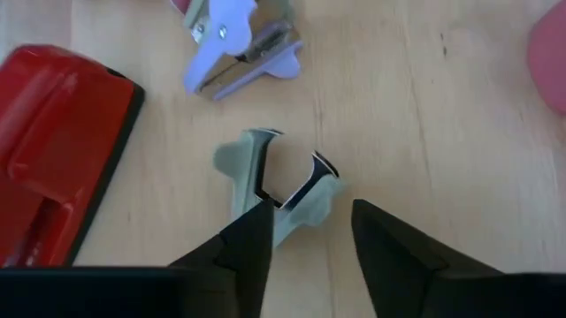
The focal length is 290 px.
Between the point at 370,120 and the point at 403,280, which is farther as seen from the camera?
the point at 370,120

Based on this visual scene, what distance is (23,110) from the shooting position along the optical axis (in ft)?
0.375

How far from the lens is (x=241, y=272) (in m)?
0.061

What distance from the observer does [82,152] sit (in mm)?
132

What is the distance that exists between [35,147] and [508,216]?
0.649ft

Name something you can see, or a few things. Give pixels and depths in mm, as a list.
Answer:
- grey remover (308, 208): 121 mm
- red stapler (53, 149): 120 mm

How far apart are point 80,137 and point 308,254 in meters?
0.118

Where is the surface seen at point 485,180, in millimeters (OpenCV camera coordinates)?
(87, 8, 124)

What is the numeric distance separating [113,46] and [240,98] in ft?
0.289

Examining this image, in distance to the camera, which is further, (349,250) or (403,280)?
(349,250)

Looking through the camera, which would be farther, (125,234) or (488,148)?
(125,234)

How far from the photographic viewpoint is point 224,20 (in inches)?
4.42

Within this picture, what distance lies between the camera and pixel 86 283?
3.5 cm

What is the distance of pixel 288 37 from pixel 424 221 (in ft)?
0.342

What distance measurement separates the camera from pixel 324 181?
12.0 cm

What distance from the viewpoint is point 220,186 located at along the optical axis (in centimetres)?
14.7

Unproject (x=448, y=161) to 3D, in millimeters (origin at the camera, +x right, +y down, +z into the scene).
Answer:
(73, 0, 128)

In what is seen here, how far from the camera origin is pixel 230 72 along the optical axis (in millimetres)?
137
